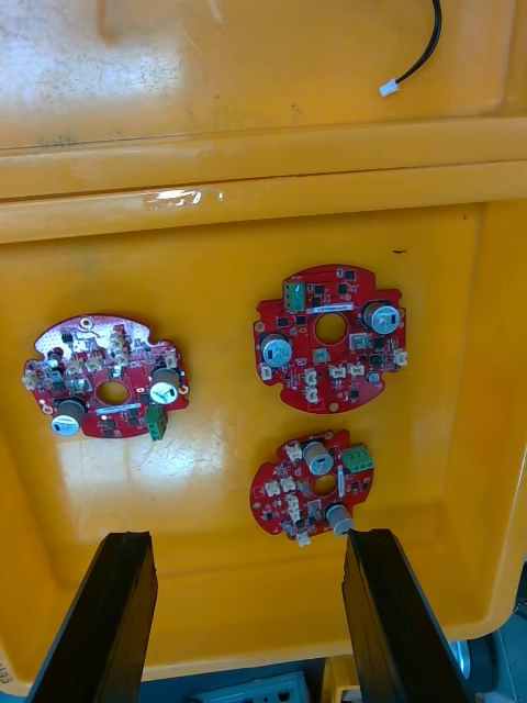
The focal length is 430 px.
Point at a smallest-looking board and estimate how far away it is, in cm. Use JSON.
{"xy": [310, 487], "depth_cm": 29.7}
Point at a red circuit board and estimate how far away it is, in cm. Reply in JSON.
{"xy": [356, 369], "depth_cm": 26.1}
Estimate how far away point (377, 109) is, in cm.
21.8
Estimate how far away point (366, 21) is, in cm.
20.3
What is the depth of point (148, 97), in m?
0.21
